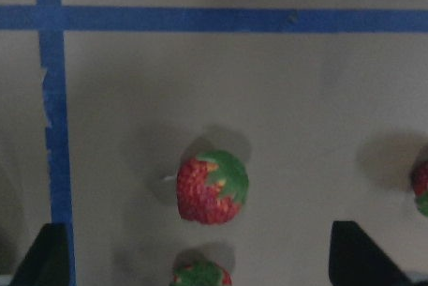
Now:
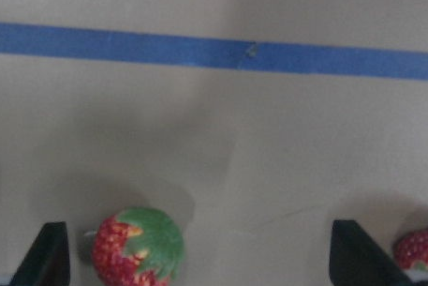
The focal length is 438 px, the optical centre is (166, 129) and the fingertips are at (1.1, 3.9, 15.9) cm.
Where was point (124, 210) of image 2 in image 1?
[199, 153]
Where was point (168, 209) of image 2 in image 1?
[232, 151]
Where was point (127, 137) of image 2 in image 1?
[199, 93]
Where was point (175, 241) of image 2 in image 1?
[243, 174]
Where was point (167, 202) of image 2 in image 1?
[230, 146]
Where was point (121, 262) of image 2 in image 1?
[205, 191]
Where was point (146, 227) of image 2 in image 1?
[220, 163]
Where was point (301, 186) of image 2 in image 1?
[334, 127]
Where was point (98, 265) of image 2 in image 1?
[186, 196]
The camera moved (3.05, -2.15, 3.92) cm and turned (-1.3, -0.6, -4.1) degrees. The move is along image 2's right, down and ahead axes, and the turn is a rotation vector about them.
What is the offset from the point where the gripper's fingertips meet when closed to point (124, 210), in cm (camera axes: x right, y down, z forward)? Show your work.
Same point in image 1: (199, 153)
Lens distortion: small
With the camera's turn undone = (199, 153) rotated by (1.3, 0.6, 4.1) degrees = (202, 146)
Disparity in x = 202 - 124 = 78 px
Pixels from centre = 202 - 166 = 36 px
Depth = (focal length * move right - pixels from centre * move ahead) / disparity = (438 * 3.05 - 36 * 3.92) / 78 = (1335.9 - 141.12) / 78 = 1194.78 / 78 = 15.3 cm
Right of the camera = (x - centre x) * depth / focal length = (124 - 166) * 15.3 / 438 = -1.5 cm
Down from the camera = (y - centre y) * depth / focal length = (210 - 129) * 15.3 / 438 = 2.8 cm
From the fingertips = (right, down, depth) - fingertips = (-1.5, 2.8, 15.3) - (1.1, 3.9, 15.9) = (-2.6, -1.1, -0.6) cm
If I closed now, would that point be between the fingertips? maybe
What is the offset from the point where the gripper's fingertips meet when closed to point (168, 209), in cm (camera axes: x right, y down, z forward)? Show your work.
Same point in image 1: (232, 151)
Lens distortion: small
With the camera's turn undone = (232, 151) rotated by (1.3, 0.6, 4.1) degrees = (235, 146)
Disparity in x = 235 - 168 = 67 px
Pixels from centre = 235 - 166 = 69 px
Depth = (focal length * move right - pixels from centre * move ahead) / disparity = (438 * 3.05 - 69 * 3.92) / 67 = (1335.9 - 270.48) / 67 = 1065.42 / 67 = 15.9 cm
Right of the camera = (x - centre x) * depth / focal length = (168 - 166) * 15.9 / 438 = 0.1 cm
Down from the camera = (y - centre y) * depth / focal length = (209 - 129) * 15.9 / 438 = 2.9 cm
From the fingertips = (right, down, depth) - fingertips = (0.1, 2.9, 15.9) - (1.1, 3.9, 15.9) = (-1.0, -1.0, 0.0) cm
If I closed now, would that point be between the fingertips? yes
